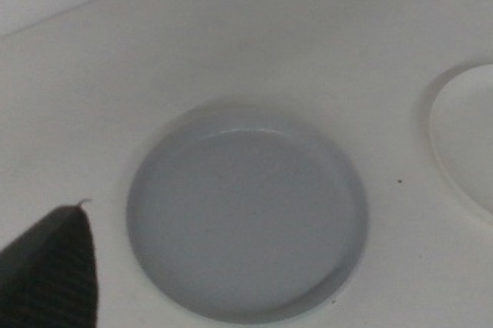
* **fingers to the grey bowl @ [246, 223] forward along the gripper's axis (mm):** 367
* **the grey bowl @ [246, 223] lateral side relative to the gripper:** left
